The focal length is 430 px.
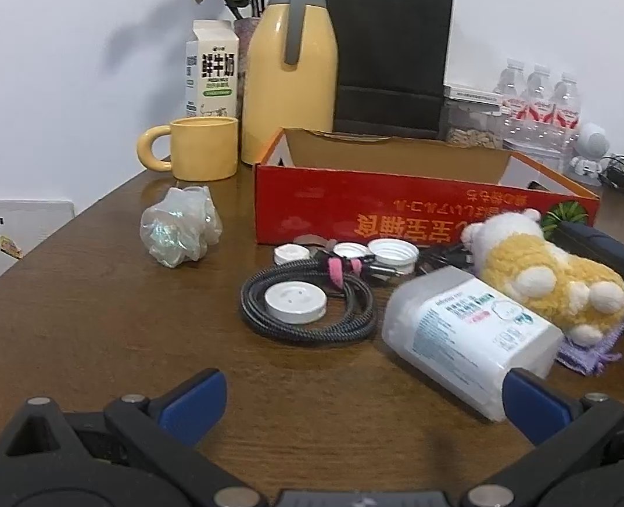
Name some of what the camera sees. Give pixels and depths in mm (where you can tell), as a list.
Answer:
- yellow-and-white plush toy [548, 277]: 226 mm
- open red cardboard box [415, 211]: 363 mm
- milk carton [210, 69]: 655 mm
- yellow thermos [289, 63]: 556 mm
- coiled grey cable [356, 318]
- yellow mug [202, 146]: 546 mm

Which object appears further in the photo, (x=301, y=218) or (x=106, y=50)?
(x=106, y=50)

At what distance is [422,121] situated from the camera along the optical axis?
0.719 metres

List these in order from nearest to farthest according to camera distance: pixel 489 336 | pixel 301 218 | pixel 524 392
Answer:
pixel 524 392 < pixel 489 336 < pixel 301 218

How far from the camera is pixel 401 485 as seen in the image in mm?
164

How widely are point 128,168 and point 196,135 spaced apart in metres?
0.464

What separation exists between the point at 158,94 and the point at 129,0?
233mm

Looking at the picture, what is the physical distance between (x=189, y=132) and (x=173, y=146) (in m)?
0.038

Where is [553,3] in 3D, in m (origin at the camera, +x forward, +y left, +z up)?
(0.694, -0.487, 0.535)

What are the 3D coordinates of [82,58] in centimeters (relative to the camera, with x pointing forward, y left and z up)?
(81.7, 53.5, 43.8)

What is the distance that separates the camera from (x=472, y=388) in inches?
7.59

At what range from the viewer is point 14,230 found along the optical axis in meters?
0.990

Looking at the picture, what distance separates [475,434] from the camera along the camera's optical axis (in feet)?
0.623

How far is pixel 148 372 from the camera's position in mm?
225

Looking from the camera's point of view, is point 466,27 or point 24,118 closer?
point 466,27

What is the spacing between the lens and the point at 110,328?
25.9cm

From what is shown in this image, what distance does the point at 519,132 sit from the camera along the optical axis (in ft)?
2.526

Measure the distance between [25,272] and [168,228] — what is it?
0.144 meters
